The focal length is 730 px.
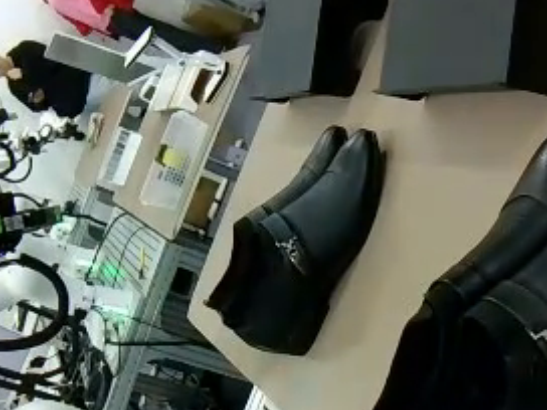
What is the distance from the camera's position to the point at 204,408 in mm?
2677

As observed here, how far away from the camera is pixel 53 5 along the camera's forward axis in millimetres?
3348

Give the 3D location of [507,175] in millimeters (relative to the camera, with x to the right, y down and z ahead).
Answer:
(202, -28, 610)

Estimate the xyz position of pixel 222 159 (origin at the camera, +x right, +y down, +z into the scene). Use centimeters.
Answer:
(-15.2, -13.5, 214.5)

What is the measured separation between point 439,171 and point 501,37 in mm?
175

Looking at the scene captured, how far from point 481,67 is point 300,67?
40.3 centimetres

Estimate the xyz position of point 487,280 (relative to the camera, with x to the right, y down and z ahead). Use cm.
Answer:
(14.4, 4.9, 47.5)

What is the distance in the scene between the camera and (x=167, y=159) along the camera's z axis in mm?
2271

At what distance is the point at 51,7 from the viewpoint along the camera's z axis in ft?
11.627

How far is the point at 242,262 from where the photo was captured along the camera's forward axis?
0.824 m

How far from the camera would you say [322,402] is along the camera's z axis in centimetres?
74.1

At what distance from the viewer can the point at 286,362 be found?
84.2 cm

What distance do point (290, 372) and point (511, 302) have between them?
1.454ft

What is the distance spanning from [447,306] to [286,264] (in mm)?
317

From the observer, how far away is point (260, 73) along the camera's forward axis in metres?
1.098

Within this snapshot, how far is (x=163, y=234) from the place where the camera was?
6.877 feet
